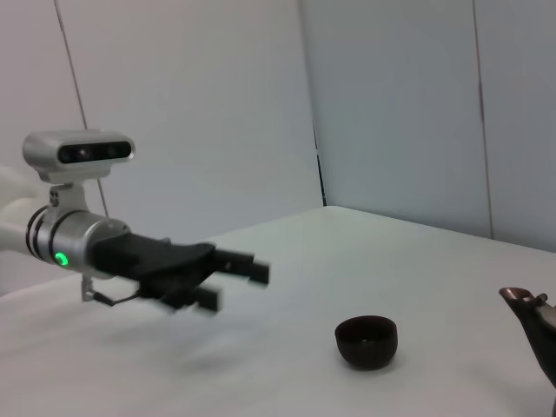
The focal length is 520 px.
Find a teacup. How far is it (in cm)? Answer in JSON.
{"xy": [367, 340], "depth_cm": 45.7}
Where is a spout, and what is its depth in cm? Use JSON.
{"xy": [526, 304], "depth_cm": 29.2}
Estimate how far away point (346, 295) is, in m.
0.591
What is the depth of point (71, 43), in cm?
79.4
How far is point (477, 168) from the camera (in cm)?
69.6
